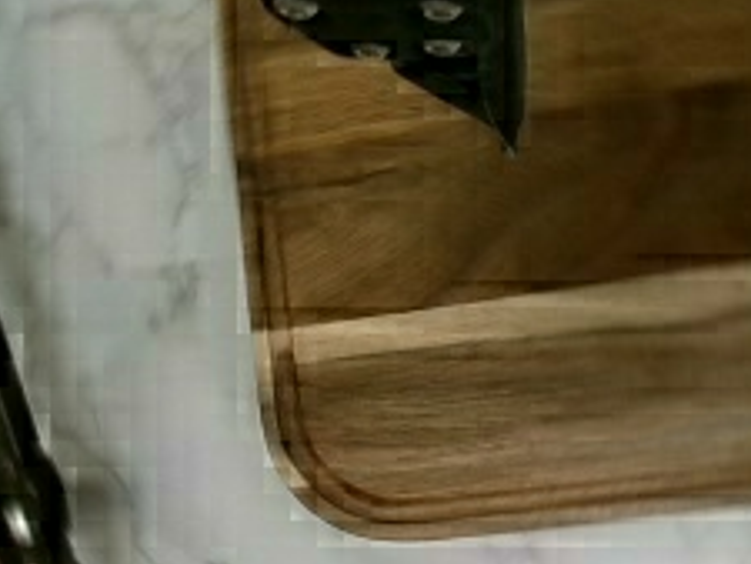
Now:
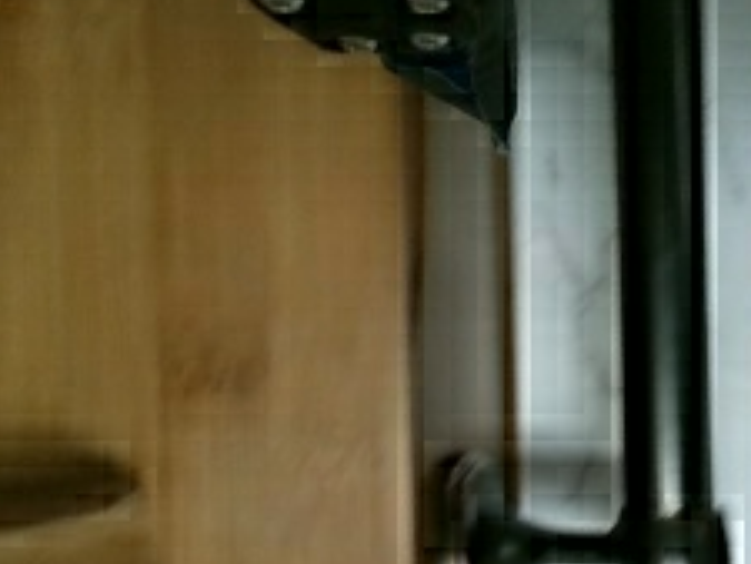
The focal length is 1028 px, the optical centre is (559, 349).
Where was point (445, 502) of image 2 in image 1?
out of view
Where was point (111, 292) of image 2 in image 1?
out of view
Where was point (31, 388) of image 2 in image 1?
out of view
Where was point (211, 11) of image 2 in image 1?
out of view
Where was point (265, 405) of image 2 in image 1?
out of view
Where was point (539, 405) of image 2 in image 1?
hidden
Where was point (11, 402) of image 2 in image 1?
out of view
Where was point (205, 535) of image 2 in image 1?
out of view
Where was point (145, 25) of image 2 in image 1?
out of view
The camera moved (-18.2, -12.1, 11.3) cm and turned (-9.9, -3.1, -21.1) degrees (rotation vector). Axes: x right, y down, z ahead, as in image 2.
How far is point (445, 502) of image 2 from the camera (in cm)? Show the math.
Match in image 1: out of view, so can't triangulate
Depth ≈ 21.7 cm
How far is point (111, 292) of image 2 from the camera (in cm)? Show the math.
Match in image 1: out of view, so can't triangulate
Depth ≈ 19.9 cm
